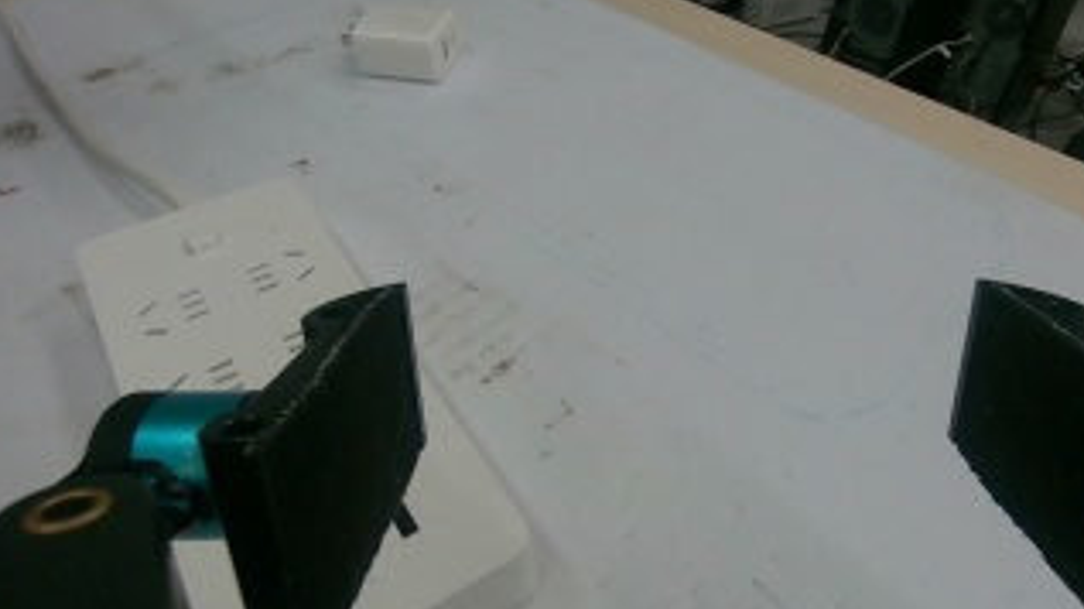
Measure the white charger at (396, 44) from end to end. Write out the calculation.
True size ≈ 6.4 cm
Endpoints: (347, 44), (459, 44)
Size in the image = 459 - 347 = 112 px
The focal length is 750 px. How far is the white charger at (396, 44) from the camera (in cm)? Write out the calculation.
Distance = focal length × true size / size in the image = 750 × 6.4 / 112 = 42.9 cm
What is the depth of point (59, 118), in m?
0.402
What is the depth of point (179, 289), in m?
0.273
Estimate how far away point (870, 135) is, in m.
0.403
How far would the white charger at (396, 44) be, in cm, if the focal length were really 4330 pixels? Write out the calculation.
Distance = focal length × true size / size in the image = 4330 × 6.4 / 112 = 247.4 cm
